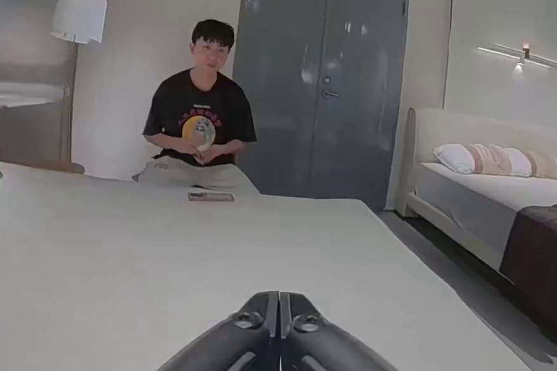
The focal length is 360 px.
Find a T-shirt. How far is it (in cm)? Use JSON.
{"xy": [215, 115], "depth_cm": 167.3}
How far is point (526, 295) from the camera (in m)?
1.417
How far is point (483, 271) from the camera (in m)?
1.874
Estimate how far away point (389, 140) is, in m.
3.095
